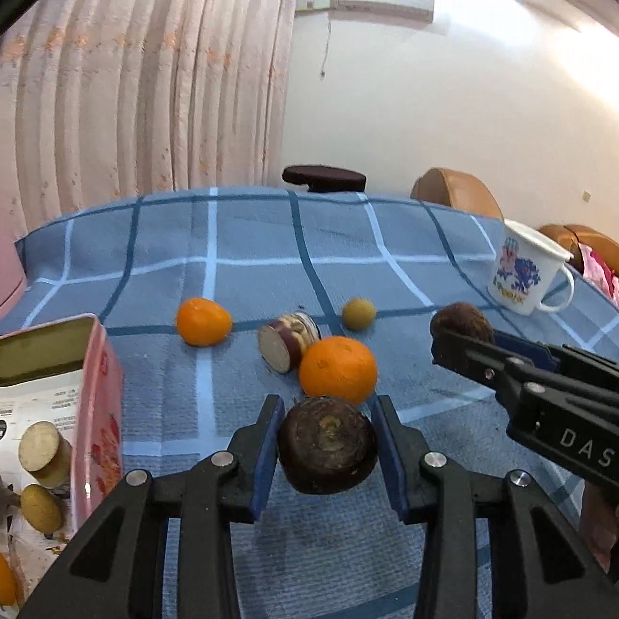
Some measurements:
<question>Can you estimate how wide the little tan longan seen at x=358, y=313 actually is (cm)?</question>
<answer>about 2.9 cm</answer>
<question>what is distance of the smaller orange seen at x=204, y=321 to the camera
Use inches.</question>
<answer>about 7.5 in</answer>
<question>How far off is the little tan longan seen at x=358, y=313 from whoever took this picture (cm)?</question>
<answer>about 23.4 cm</answer>
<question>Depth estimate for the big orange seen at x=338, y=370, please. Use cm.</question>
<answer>about 16.2 cm</answer>
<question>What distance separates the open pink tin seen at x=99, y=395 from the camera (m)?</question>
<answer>about 0.119 m</answer>
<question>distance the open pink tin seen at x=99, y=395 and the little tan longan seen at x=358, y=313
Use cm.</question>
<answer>about 19.3 cm</answer>
